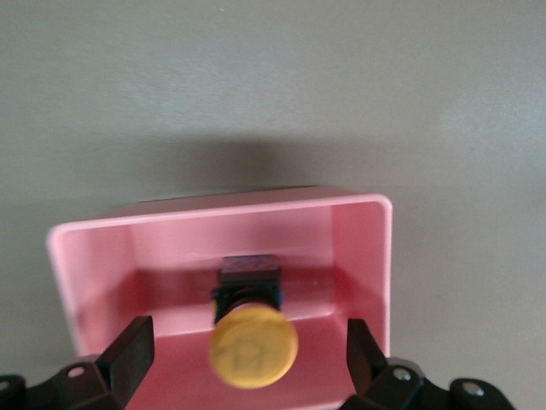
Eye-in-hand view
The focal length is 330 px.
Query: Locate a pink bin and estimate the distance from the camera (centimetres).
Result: (223, 206), 16cm
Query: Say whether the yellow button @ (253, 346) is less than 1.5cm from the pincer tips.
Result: no
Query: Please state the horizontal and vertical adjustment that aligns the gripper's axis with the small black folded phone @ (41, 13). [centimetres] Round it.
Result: I can't tell, because I don't see any small black folded phone.
